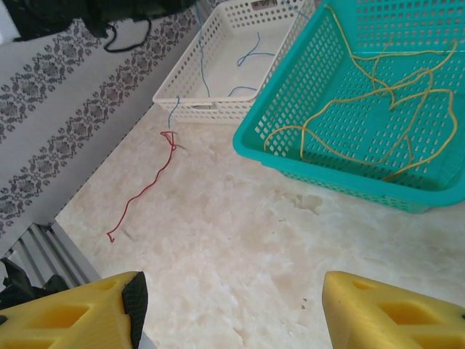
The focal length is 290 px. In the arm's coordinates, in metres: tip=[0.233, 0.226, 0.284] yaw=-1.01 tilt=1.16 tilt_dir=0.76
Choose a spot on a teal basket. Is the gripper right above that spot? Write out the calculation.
Teal basket: at (305, 171)
Spot straight below the gripper: below the picture
Gap right in the picture ≈ 0.011 m
Gap up in the picture ≈ 0.166 m
Picture right, in the arm's axes = (cos(yaw), sin(yaw)) = (cos(-1.01), sin(-1.01)) = (0.532, -0.847)
Picture up, in the arm's axes = (-sin(yaw), cos(yaw)) = (0.847, 0.532)
Move = gap right * picture right + gap up * picture up = 0.011 * (0.532, -0.847) + 0.166 * (0.847, 0.532) = (0.146, 0.079) m
Target = tip + move = (0.233, 0.226) + (0.146, 0.079) = (0.379, 0.305) m
Distance to move = sqrt(0.146^2 + 0.079^2) = 0.166 m
Lined up (within 0.02 m)? 0.166 >= 0.02, so no
